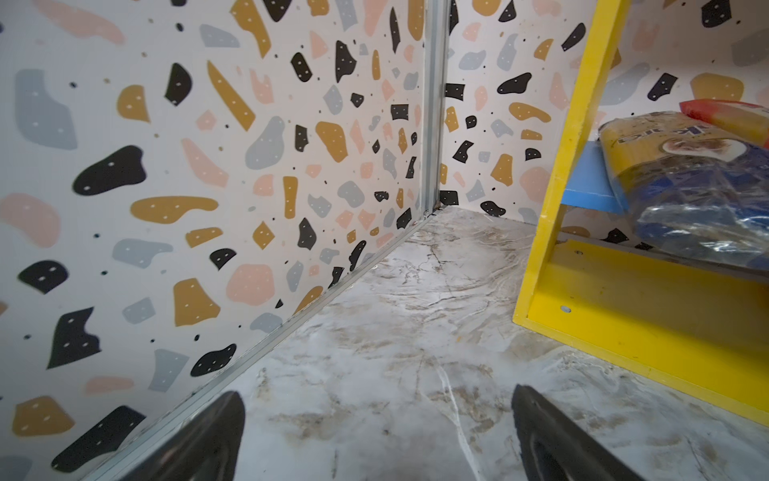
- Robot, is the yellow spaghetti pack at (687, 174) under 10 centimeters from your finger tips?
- No.
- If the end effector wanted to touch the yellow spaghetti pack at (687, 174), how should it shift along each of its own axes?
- 17.1 centimeters right, then 5.8 centimeters up, then 8.7 centimeters forward.
